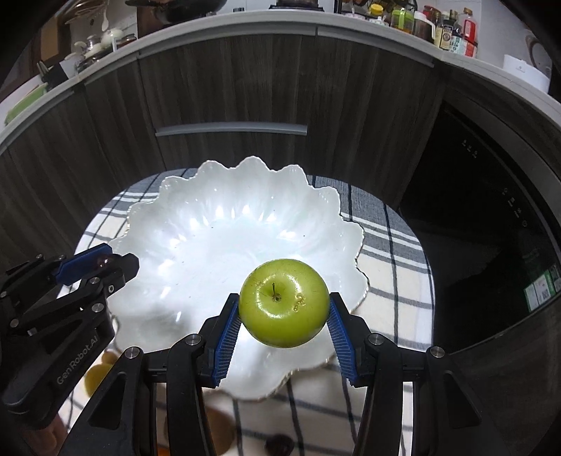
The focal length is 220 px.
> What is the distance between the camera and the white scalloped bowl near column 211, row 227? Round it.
29 centimetres.
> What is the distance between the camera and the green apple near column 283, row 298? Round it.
10 centimetres.
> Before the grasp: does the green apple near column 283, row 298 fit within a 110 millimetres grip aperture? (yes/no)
Yes.
